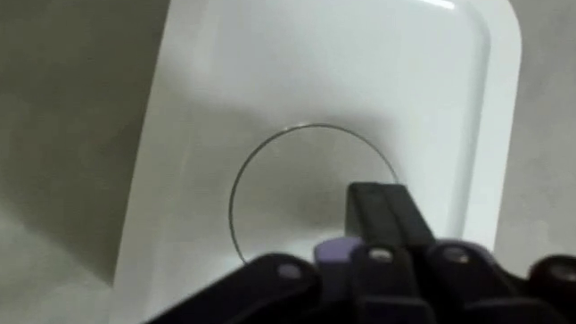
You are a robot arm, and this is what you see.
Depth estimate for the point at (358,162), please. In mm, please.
I'd say 188 millimeters.
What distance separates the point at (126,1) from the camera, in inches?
The point at (126,1) sits about 13.2 inches away.
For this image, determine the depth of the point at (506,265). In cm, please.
Estimated at 37.2 centimeters.
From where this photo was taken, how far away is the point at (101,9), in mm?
Roughly 334 millimeters.
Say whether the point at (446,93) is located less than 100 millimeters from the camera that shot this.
Nope
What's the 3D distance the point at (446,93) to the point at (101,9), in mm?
About 208 millimeters.
